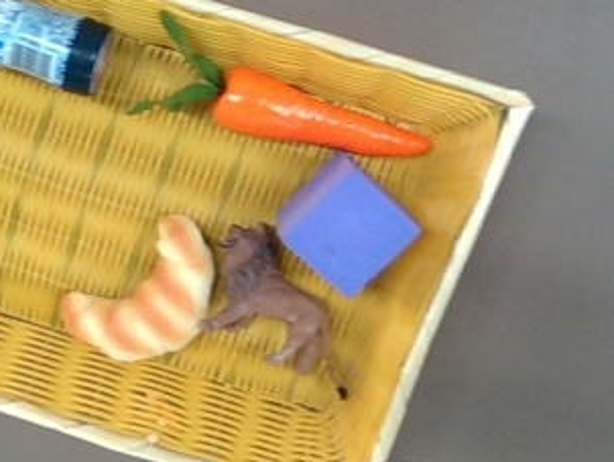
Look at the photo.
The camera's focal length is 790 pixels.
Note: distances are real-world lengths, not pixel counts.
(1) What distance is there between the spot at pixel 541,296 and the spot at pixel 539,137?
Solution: Approximately 110 millimetres
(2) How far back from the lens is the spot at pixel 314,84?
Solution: Approximately 503 millimetres
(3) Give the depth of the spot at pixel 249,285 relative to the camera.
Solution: Approximately 521 millimetres
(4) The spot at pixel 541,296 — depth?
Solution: Approximately 564 millimetres
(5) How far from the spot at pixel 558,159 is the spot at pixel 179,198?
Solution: Approximately 253 millimetres
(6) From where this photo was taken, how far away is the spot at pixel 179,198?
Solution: Approximately 535 millimetres
